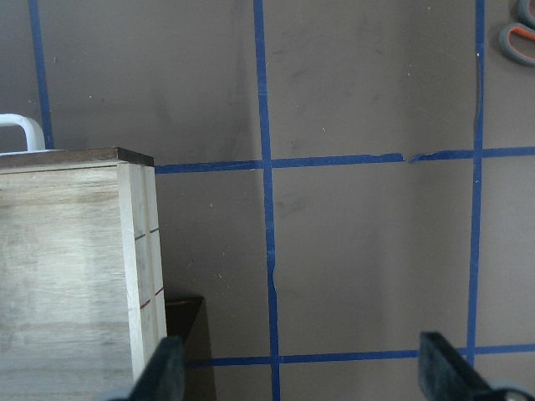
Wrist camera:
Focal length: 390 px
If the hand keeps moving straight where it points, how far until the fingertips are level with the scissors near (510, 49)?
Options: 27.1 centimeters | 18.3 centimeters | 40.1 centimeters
27.1 centimeters
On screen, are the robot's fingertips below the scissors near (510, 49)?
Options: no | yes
yes
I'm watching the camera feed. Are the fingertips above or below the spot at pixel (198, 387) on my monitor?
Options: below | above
above
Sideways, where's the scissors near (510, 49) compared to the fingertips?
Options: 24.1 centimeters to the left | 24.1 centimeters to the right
24.1 centimeters to the right
